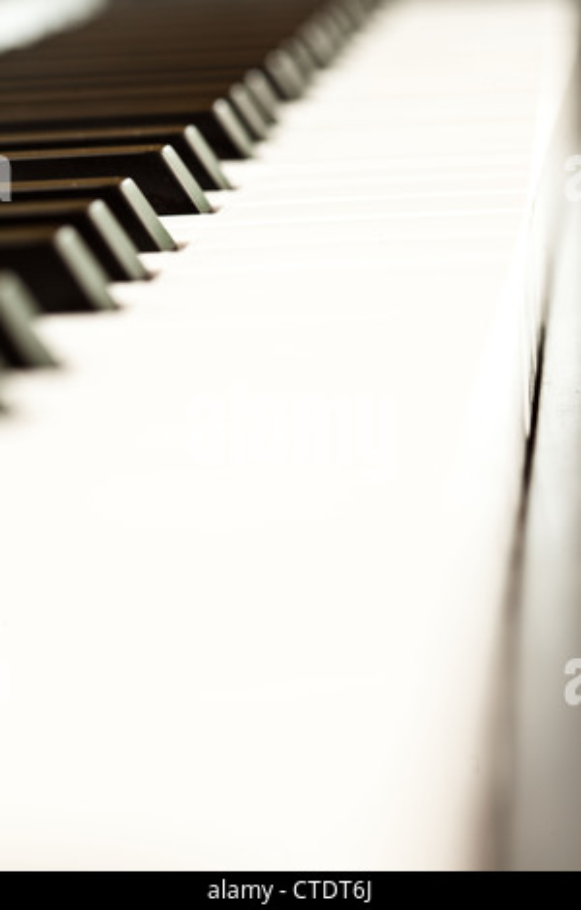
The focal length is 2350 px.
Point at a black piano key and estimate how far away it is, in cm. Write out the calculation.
Location: (121, 163)
Opposite edges: (10, 153), (202, 190)
Size in the image = √((202 − 10)² + (190 − 153)²) = 196 px
Physical size ≈ 3.1 cm
Depth = focal length × physical size / size in the image = 2350 × 3.1 / 196 = 37.2 cm
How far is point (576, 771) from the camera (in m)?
0.358
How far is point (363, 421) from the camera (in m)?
0.290
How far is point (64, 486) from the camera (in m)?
0.279
